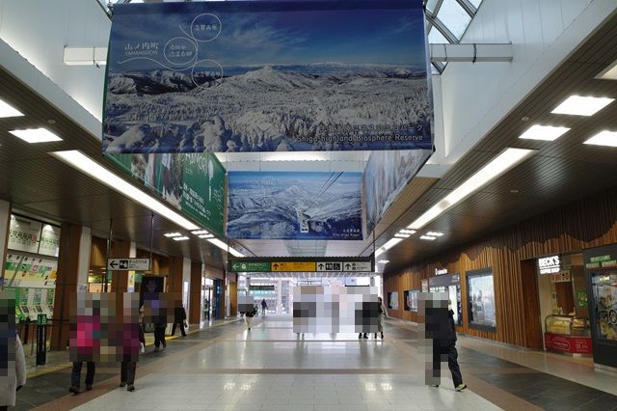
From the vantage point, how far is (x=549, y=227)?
12320mm

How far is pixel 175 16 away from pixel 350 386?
6295 millimetres

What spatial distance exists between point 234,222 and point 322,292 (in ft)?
11.5

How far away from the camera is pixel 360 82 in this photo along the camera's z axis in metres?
4.89

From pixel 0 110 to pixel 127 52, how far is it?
7.85 ft

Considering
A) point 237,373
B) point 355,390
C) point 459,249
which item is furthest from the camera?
point 459,249

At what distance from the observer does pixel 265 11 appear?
16.1ft

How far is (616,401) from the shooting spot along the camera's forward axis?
6.92 meters

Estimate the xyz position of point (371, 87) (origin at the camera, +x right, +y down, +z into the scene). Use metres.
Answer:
(0.65, -1.21, 4.87)

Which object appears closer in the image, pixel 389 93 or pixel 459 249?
pixel 389 93

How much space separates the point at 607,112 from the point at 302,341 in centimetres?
1237

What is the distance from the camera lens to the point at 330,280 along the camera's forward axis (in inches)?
2036

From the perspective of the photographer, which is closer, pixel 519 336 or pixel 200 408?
pixel 200 408

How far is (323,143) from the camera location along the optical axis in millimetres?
4734

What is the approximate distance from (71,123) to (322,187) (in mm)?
8486

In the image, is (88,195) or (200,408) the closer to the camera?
(200,408)

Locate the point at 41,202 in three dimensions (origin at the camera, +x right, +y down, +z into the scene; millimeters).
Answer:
(-6463, -82, 11484)

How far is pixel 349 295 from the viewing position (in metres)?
14.6

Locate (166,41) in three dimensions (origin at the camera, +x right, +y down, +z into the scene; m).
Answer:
(-1.46, -1.68, 4.87)

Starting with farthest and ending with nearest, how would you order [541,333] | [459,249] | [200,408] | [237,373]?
1. [459,249]
2. [541,333]
3. [237,373]
4. [200,408]

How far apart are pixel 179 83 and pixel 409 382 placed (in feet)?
21.0

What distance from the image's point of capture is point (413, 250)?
71.6 ft

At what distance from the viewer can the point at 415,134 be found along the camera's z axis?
15.6 ft
